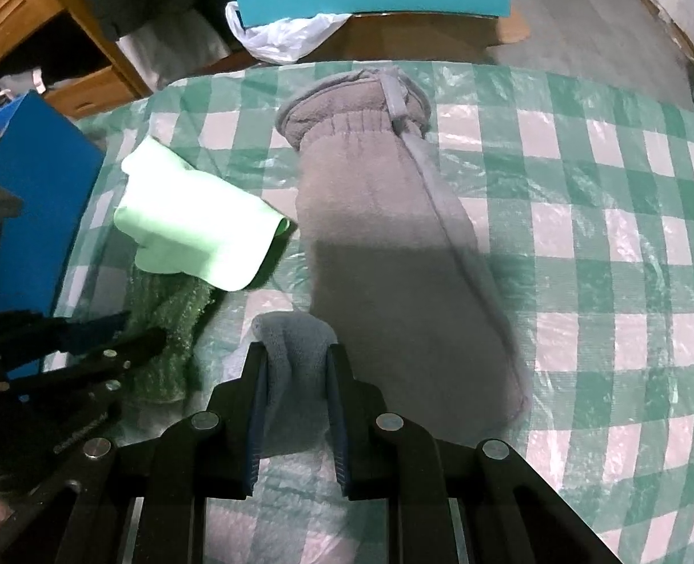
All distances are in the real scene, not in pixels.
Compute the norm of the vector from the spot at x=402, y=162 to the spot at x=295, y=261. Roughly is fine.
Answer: 9cm
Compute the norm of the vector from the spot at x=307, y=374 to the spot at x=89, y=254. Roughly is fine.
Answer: 22cm
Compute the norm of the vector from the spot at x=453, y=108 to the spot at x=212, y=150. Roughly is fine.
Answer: 18cm
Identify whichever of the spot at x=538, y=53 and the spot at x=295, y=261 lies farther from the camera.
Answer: the spot at x=538, y=53
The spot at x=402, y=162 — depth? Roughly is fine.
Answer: 17cm
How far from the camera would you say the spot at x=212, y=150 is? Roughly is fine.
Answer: 24cm
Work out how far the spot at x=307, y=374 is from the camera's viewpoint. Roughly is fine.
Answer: 12cm
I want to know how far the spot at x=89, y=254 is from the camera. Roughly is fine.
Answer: 22cm
